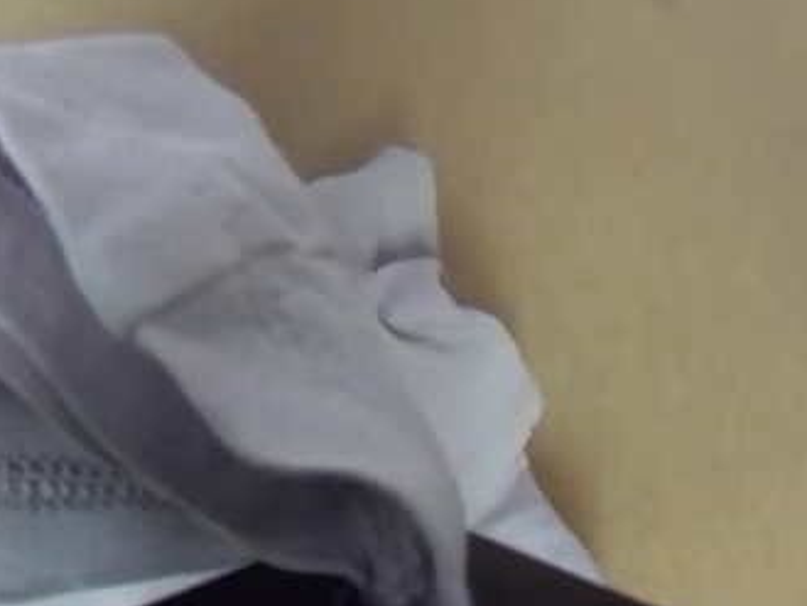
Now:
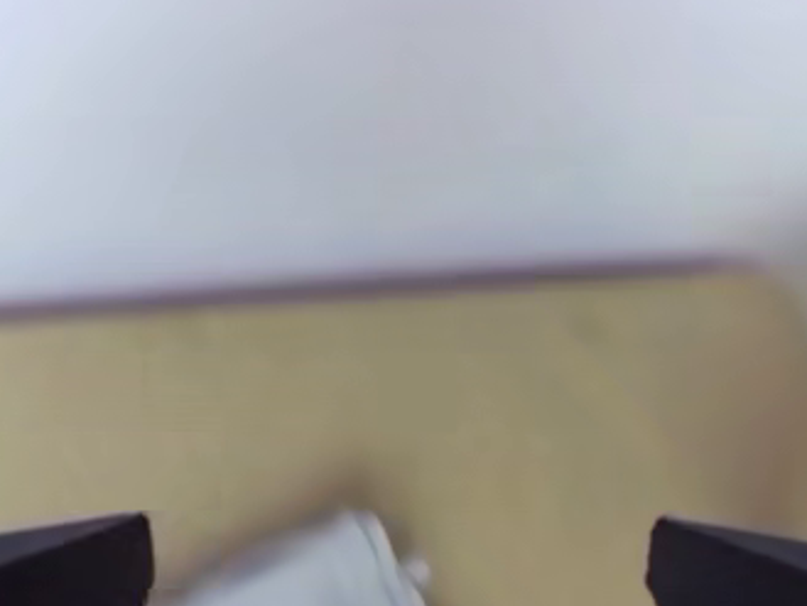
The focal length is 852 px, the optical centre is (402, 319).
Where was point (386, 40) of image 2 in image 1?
out of view
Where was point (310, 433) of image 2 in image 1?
[337, 58]
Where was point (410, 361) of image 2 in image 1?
out of view
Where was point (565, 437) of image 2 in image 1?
[634, 108]
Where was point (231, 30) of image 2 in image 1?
out of view
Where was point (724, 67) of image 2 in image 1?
out of view
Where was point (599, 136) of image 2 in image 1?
out of view
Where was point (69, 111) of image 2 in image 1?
out of view
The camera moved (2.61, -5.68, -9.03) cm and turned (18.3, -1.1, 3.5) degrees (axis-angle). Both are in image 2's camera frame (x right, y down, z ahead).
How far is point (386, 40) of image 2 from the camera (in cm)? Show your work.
Same point in image 1: out of view, so can't triangulate
Depth ≈ 36.3 cm
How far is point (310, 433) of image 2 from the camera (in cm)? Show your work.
Same point in image 1: (337, 58)
Lens distortion: too large to triangulate
Depth ≈ 46.4 cm
